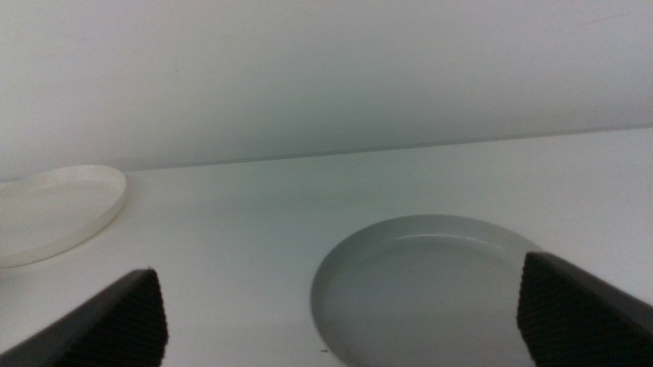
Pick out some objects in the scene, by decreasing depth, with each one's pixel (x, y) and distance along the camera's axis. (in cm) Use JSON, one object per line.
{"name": "white round tray", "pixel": [43, 215], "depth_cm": 52.7}
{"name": "gray plate", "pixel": [422, 291], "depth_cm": 36.2}

